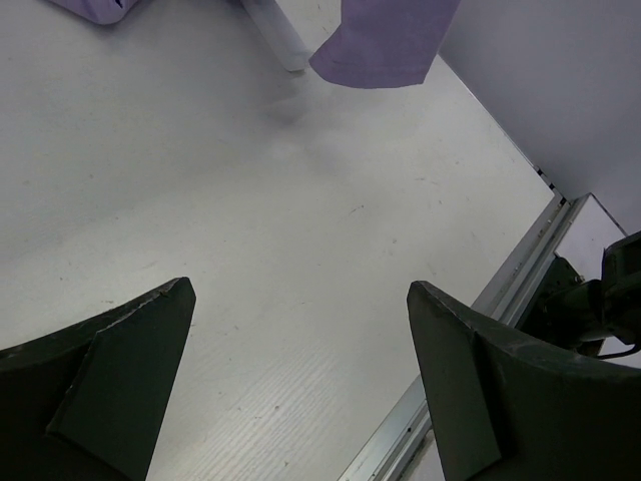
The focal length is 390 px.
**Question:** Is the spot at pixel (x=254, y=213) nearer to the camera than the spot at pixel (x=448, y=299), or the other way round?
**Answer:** The spot at pixel (x=448, y=299).

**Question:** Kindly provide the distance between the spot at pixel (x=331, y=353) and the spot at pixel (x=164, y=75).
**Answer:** 293 millimetres.

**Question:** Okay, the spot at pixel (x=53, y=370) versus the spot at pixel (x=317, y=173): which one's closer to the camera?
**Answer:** The spot at pixel (x=53, y=370).

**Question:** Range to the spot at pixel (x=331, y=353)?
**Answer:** 325 millimetres.

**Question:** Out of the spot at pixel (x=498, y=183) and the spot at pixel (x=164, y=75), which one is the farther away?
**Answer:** The spot at pixel (x=498, y=183).

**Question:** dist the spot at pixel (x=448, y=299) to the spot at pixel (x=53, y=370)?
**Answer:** 101 millimetres.

